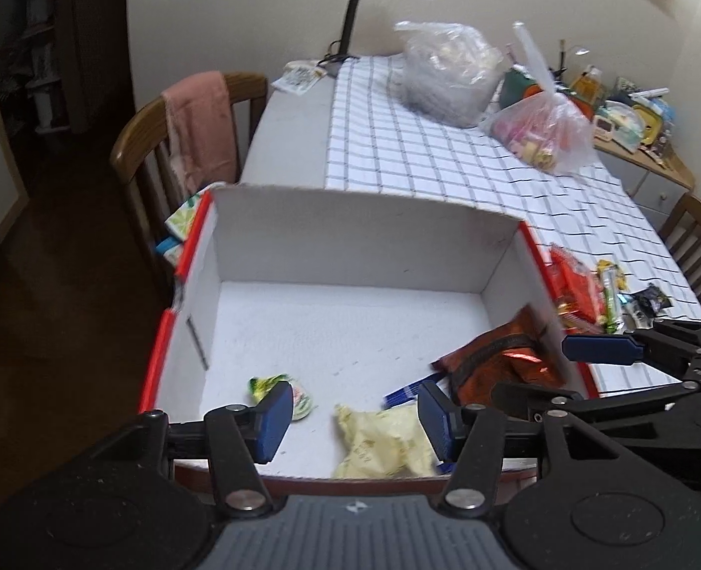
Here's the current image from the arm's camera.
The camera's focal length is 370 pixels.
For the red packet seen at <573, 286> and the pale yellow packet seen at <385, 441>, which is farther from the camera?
the red packet
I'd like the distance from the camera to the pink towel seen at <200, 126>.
665 mm
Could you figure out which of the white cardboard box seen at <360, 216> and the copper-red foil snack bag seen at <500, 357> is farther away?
the white cardboard box
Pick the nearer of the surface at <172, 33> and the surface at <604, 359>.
the surface at <604, 359>
